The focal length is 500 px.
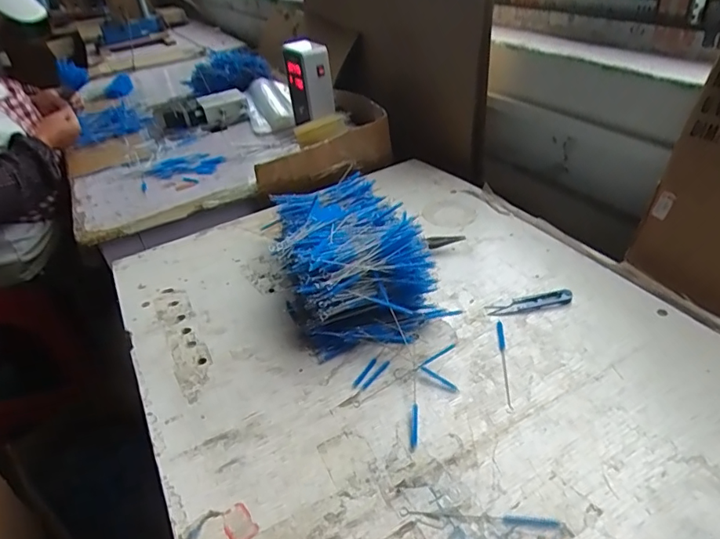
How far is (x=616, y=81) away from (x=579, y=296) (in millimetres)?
329

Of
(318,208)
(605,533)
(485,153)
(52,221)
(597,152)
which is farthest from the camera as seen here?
(52,221)

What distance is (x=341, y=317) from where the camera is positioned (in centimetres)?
57.4

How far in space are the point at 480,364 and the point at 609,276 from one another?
23.0 cm

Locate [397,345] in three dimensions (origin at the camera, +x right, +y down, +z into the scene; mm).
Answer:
(43, 89, 582)

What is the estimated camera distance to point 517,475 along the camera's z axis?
441 millimetres

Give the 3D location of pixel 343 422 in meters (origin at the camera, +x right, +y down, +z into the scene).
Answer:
(-0.016, 0.155, 0.505)

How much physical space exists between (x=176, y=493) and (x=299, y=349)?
0.20 metres

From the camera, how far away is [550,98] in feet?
2.69

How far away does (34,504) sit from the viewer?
2.997ft

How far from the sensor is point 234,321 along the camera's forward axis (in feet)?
2.15

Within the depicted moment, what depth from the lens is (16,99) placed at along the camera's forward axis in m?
1.15

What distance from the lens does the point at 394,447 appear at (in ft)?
1.56

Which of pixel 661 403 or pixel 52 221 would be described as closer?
pixel 661 403

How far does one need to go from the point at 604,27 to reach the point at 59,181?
3.674ft

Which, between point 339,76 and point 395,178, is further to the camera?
point 339,76

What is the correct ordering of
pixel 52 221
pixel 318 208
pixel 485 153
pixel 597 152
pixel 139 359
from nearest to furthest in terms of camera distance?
pixel 139 359
pixel 318 208
pixel 597 152
pixel 485 153
pixel 52 221

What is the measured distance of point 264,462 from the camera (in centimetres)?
48.1

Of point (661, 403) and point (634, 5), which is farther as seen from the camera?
point (634, 5)

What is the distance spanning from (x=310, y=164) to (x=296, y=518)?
668 millimetres

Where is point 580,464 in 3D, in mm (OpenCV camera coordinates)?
(196, 173, 443)

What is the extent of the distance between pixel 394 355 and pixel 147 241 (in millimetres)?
535

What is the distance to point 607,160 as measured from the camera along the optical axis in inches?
30.38
